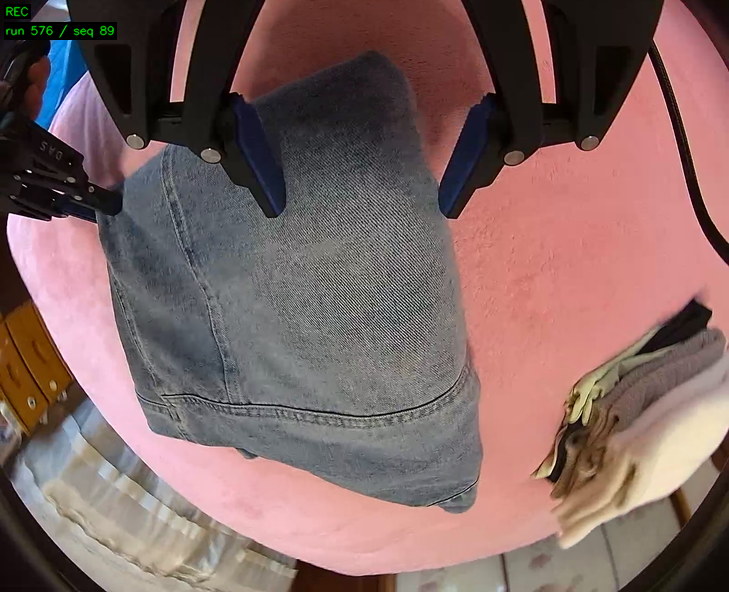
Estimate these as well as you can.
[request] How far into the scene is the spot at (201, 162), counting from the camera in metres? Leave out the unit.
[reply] 0.117
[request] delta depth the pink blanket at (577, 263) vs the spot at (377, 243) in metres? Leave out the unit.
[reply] 0.046
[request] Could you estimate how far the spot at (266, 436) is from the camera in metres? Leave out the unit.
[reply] 0.180
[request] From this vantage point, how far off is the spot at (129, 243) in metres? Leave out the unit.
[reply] 0.142
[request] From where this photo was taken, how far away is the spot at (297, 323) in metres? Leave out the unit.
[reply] 0.138
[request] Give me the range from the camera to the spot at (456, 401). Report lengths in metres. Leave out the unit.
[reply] 0.155
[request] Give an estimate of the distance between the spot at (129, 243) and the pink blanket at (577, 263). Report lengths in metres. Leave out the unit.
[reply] 0.319
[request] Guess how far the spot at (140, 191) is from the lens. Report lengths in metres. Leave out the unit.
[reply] 0.128
